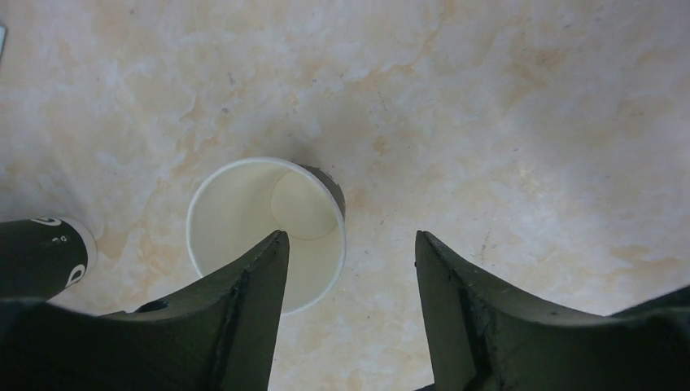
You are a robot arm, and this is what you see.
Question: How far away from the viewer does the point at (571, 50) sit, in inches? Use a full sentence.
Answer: The point at (571, 50) sits 10.0 in from the camera.

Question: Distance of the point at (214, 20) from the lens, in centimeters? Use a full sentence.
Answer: The z-distance from the camera to the point at (214, 20) is 27.8 cm.

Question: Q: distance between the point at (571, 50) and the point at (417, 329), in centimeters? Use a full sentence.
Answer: From the point at (571, 50) to the point at (417, 329) it is 24.9 cm.

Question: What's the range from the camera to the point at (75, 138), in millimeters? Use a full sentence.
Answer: The point at (75, 138) sits 308 mm from the camera.

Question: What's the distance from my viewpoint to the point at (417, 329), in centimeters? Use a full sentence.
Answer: The point at (417, 329) is at a depth of 30.3 cm.

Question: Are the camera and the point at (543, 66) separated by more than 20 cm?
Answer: Yes

